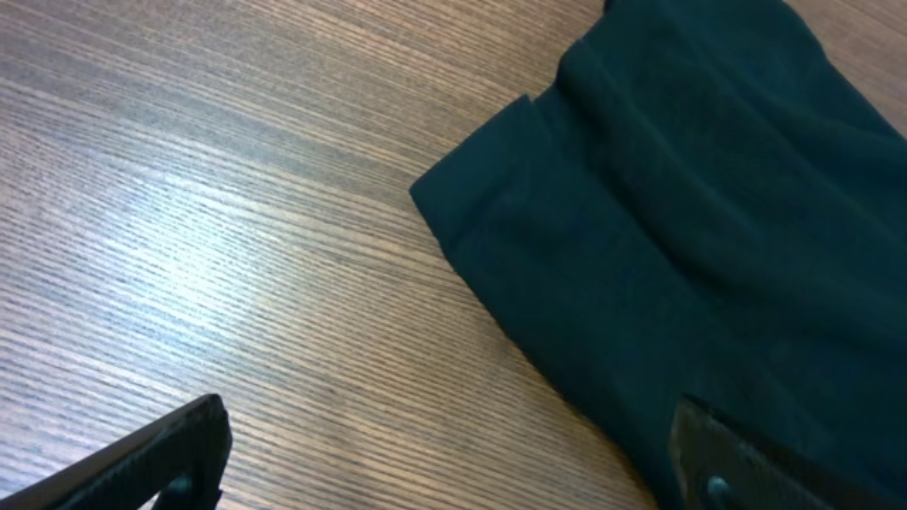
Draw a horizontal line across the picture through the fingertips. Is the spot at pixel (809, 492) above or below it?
Below
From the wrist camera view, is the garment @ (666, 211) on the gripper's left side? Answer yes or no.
No
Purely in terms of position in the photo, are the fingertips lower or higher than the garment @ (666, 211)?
Lower
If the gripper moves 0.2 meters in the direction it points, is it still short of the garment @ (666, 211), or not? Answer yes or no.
No
